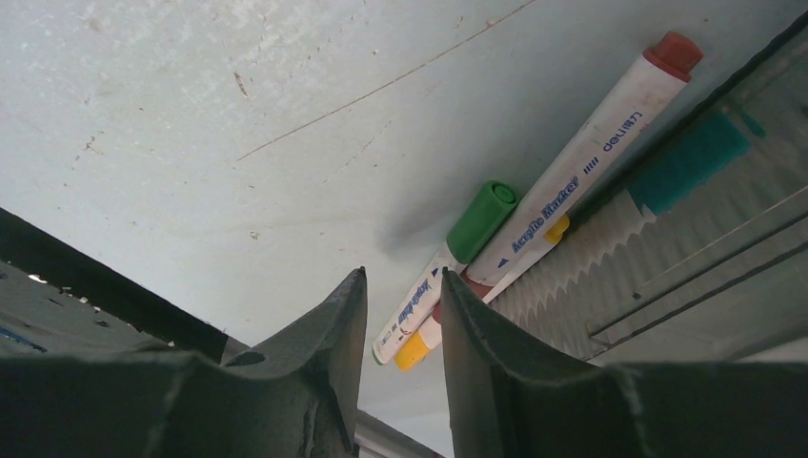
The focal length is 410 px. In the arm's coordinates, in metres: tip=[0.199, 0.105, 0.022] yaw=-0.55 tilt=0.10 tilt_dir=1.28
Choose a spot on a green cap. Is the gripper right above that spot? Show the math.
Green cap: pixel (494, 202)
Where the gripper would land: (404, 246)
Error right in the image ≈ 0.028 m
Error up in the image ≈ 0.033 m
Image right, in the arm's axes = (cos(yaw), sin(yaw)) = (cos(-0.55), sin(-0.55)) = (0.853, -0.523)
Image up, in the arm's axes = (-sin(yaw), cos(yaw)) = (0.523, 0.853)
Move = error right · image right + error up · image up = 0.028 · (0.853, -0.523) + 0.033 · (0.523, 0.853) = (0.041, 0.014) m
Target = tip + move = (0.199, 0.105) + (0.041, 0.014) = (0.240, 0.119) m
Distance to move = √(0.041² + 0.014²) = 0.043 m
Lined up (within 0.02 m)? 0.043 ≥ 0.02, so no
